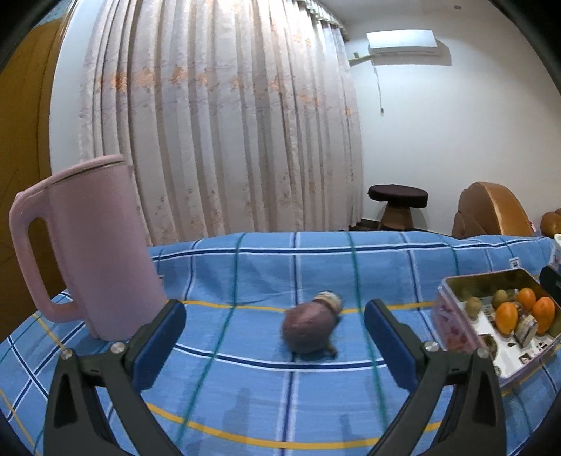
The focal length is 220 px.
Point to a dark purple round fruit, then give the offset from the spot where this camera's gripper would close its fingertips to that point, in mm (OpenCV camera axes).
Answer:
[307,328], offset (28, 39, 37)

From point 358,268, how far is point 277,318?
11.6cm

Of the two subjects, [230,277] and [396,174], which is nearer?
[230,277]

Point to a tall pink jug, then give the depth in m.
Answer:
[95,246], 0.168 m

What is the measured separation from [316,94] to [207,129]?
1.05 meters

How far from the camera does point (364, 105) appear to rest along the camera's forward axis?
192.8cm

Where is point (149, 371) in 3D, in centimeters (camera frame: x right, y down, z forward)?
(-4.9, 5.2, 6.3)

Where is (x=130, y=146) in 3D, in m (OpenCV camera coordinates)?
(-0.564, -0.369, 0.646)

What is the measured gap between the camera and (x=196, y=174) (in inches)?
34.06

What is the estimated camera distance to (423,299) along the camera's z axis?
0.21 m

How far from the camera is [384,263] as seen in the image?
245 millimetres

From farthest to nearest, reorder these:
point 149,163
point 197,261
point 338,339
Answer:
1. point 149,163
2. point 197,261
3. point 338,339

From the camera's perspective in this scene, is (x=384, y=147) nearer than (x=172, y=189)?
No

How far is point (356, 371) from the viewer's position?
157 millimetres

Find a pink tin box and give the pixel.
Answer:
(452, 333)

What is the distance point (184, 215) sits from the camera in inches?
35.25

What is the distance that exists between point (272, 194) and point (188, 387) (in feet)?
3.96

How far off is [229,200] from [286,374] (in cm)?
103.0

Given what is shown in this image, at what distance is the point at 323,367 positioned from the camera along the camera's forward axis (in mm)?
168

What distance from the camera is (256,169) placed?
1.16 m
